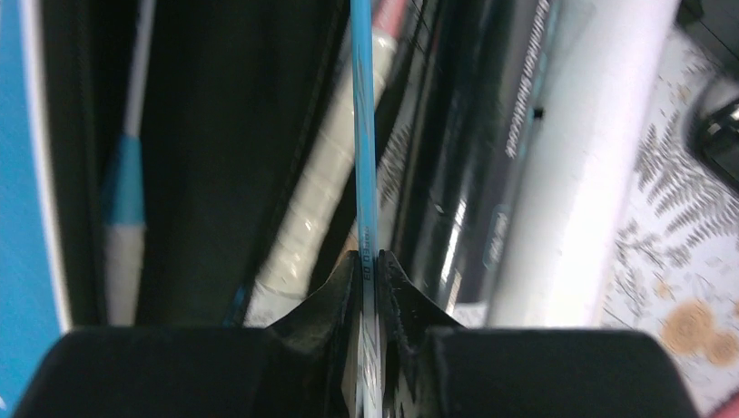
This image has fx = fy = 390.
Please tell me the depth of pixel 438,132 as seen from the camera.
Its depth is about 21.2cm.
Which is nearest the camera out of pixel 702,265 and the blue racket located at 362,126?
Going with the blue racket located at 362,126.
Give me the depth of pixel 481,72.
I'd say 20.1cm.
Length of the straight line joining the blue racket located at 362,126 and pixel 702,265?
approx 32.3cm
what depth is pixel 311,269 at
About 23.7cm.
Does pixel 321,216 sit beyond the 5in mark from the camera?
yes
